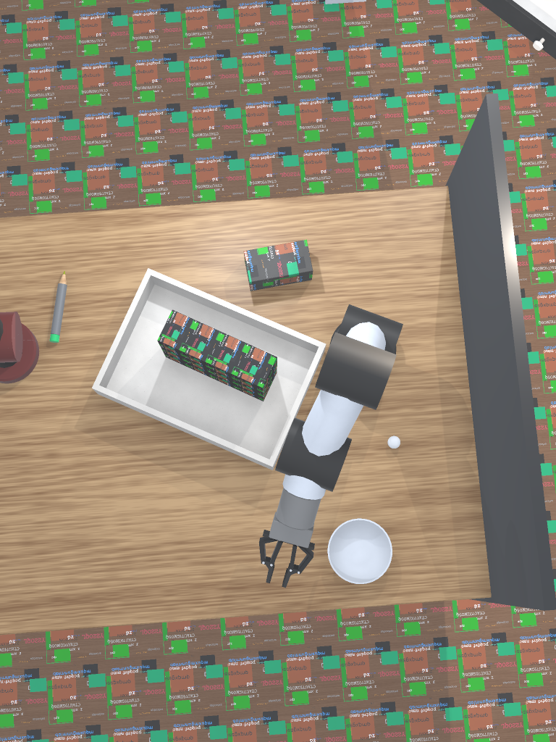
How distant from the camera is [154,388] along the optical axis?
224.9 centimetres

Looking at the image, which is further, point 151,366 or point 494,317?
point 151,366

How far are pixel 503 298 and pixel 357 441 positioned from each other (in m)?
0.489

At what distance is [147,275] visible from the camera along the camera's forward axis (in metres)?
2.215

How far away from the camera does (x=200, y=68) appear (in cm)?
319.4

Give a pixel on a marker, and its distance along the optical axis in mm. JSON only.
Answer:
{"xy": [59, 309], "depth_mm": 2261}

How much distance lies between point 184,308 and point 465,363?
575 millimetres

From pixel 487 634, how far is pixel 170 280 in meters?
1.345

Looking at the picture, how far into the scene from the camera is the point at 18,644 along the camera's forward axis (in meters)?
2.918

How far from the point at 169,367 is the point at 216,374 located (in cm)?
12.3

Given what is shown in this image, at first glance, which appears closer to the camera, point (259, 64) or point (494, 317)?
point (494, 317)

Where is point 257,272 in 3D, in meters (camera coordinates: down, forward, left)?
(-0.193, 2.219, 0.041)

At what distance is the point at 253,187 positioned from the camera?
123.36 inches

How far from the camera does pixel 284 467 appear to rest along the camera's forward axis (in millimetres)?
1982

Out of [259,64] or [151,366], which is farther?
[259,64]

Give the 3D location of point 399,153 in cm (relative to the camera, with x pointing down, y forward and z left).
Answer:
(-60.7, 315.1, -33.8)

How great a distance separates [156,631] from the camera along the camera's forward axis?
9.595 feet

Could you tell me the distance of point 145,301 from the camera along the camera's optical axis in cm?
226.8
